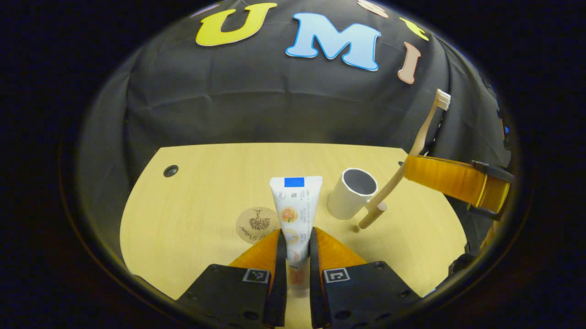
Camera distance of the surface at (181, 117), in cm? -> It's about 52.6 cm away.
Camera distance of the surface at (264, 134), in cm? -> It's about 67.3 cm away.
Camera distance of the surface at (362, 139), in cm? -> It's about 76.2 cm away.
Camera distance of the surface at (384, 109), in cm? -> It's about 63.7 cm away.
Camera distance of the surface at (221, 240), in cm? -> It's about 24.2 cm away.
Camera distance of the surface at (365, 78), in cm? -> It's about 51.4 cm away.
